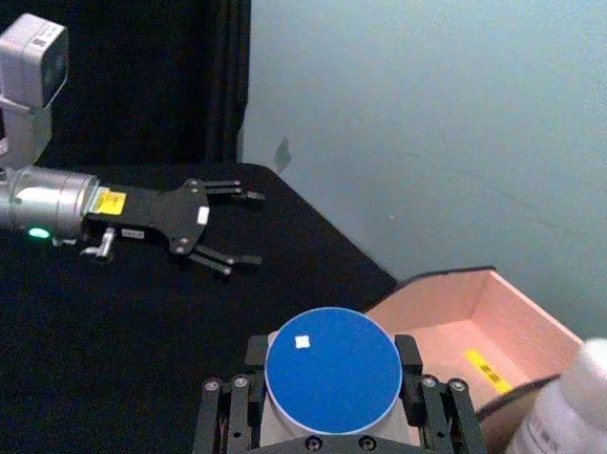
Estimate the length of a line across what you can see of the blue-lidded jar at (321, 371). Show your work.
True size ≈ 4.5 cm
Opposite edges: (265, 371), (401, 371)
Size in the image = 401 − 265 = 136 px
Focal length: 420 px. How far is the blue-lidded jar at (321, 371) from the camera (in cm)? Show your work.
Distance from the camera = focal length × true size ÷ size in the image = 420 × 4.5 ÷ 136 = 13.9 cm
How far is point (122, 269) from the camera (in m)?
0.500
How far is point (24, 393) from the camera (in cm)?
33.4
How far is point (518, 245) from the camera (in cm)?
41.2
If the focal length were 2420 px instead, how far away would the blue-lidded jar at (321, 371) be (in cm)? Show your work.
Distance from the camera = focal length × true size ÷ size in the image = 2420 × 4.5 ÷ 136 = 80.1 cm
